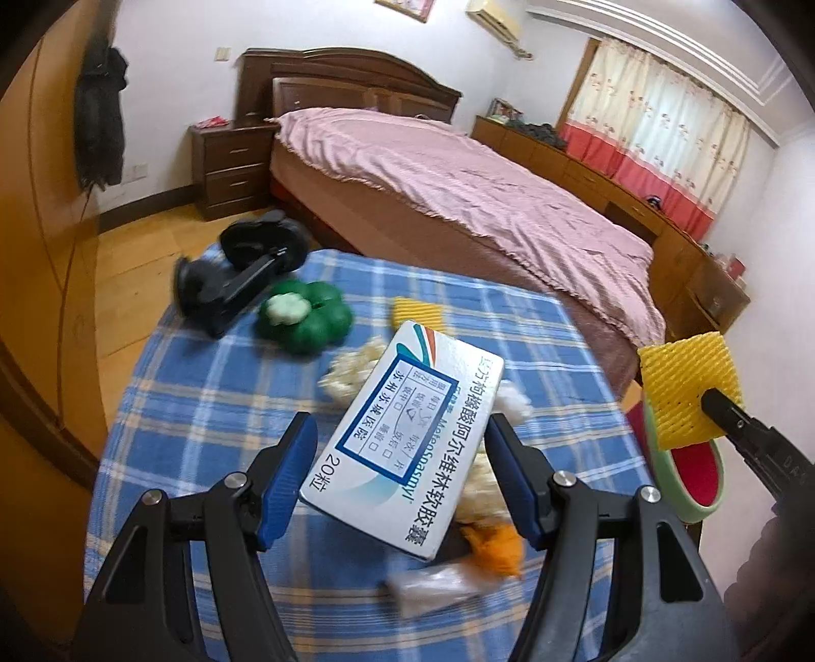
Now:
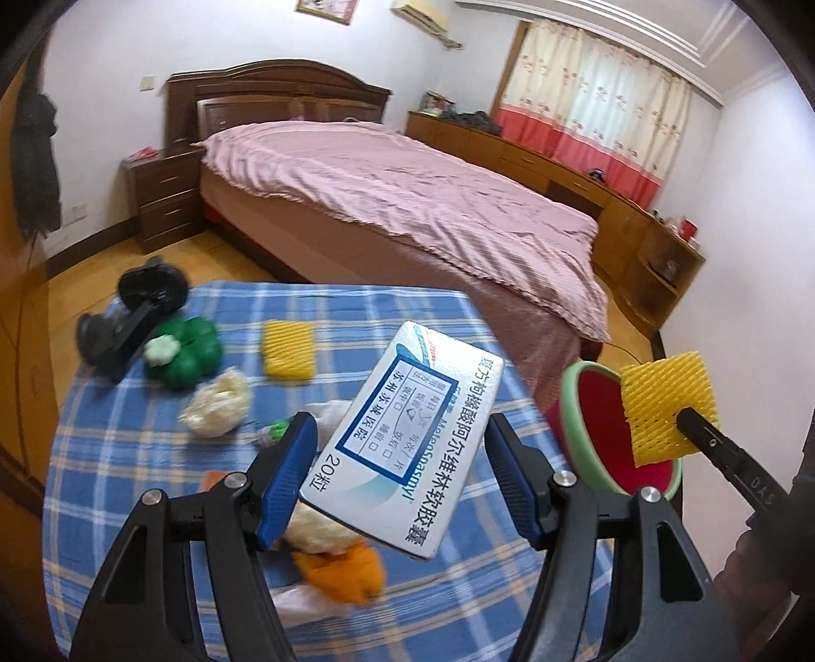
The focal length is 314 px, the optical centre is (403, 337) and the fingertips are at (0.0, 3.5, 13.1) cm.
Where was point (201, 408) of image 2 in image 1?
[345, 375]
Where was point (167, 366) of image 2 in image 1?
[294, 326]
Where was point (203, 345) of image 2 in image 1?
[332, 310]
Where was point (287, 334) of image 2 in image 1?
[418, 313]
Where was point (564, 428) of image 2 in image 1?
[648, 441]
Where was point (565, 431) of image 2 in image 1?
[649, 443]
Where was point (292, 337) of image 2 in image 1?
[422, 317]
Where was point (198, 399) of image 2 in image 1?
[341, 365]
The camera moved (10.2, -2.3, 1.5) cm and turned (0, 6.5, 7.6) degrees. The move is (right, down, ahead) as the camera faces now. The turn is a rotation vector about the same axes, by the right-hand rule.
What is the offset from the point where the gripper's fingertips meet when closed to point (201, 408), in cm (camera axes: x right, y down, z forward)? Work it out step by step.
Match in image 1: (345, 375)
Lens distortion: too large to triangulate
Depth by eye ~ 21.1 cm
Right of the camera ~ -16.3 cm
Down from the camera ~ 5.8 cm
Offset = (right, down, depth) - fingertips = (-16.3, 5.8, 21.1) - (0.0, 3.5, 13.1) = (-16.3, 2.3, 8.0) cm
Would closing now pinch that exact spot? no
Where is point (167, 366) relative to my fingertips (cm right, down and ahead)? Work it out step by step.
Match in image 1: (294, 326)
Lens distortion: too large to triangulate
Depth by eye ~ 24.1 cm
Right of the camera ~ -23.1 cm
Down from the camera ~ 2.9 cm
Offset = (right, down, depth) - fingertips = (-23.1, 2.9, 24.1) - (0.0, 3.5, 13.1) = (-23.1, -0.6, 11.0) cm
Would closing now pinch that exact spot? no
